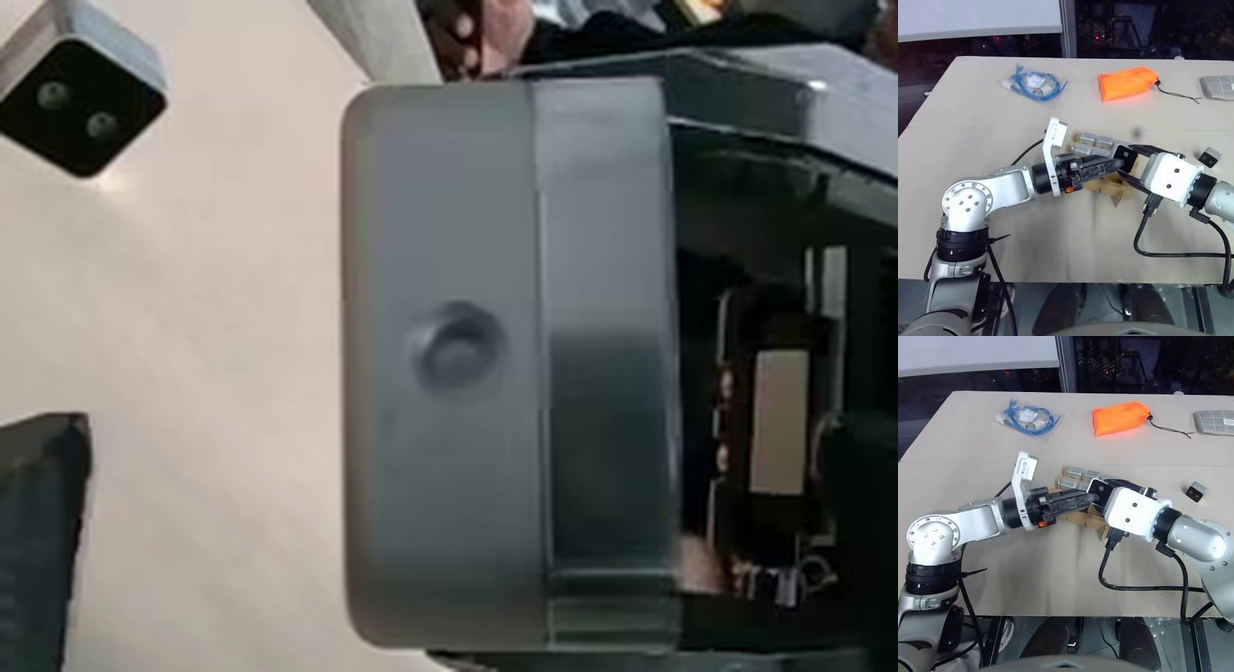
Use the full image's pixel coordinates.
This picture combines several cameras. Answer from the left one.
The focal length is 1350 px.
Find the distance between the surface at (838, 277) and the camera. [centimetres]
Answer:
15.9 cm.
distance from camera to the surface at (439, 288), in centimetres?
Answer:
10.6 cm.
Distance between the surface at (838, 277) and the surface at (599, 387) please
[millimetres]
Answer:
63 mm.
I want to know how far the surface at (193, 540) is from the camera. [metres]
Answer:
0.336 m.
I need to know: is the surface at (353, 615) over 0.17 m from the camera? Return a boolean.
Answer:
False
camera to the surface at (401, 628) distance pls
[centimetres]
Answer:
10.8 cm.
